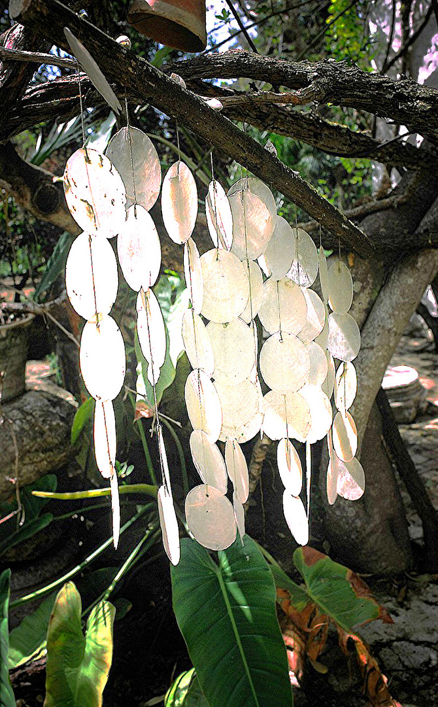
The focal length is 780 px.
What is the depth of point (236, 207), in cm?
73.3
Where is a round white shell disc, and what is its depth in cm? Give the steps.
Location: (91, 275)
Endpoints: (90, 235), (93, 316)
Span in the image = √((93 - 90)² + (316 - 235)²) = 81 px
Actual span ≈ 6.5 cm
Depth = focal length × actual span / span in the image = 780 × 6.5 / 81 = 62.6 cm
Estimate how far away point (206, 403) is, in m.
0.676
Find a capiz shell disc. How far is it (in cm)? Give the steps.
Location: (95, 193)
Endpoints: (80, 149), (110, 237)
Span in the image = √((110 - 80)² + (237 - 149)²) = 93 px
Actual span ≈ 7.4 cm
Depth = focal length × actual span / span in the image = 780 × 7.4 / 93 = 62.1 cm
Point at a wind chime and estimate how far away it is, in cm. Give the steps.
Location: (212, 330)
Endpoints: (68, 34), (305, 543)
Span in the image = √((305 - 68)² + (543 - 34)²) = 561 px
Actual span ≈ 50.3 cm
Depth = focal length × actual span / span in the image = 780 × 50.3 / 561 = 69.9 cm
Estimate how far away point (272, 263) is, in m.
0.765
